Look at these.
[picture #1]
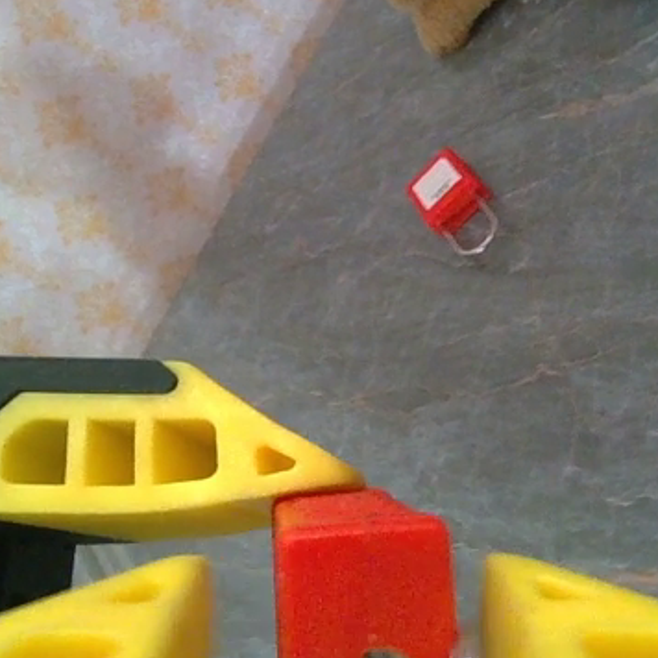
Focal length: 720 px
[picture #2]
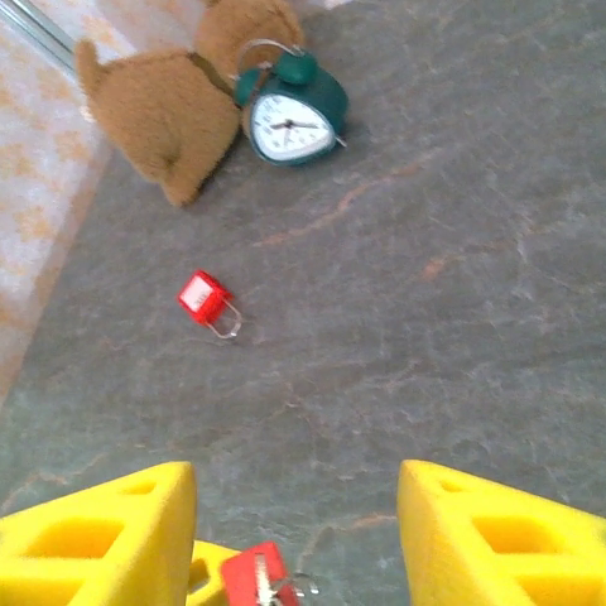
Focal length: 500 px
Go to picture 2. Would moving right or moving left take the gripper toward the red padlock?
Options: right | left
left

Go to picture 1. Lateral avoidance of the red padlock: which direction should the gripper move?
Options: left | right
left

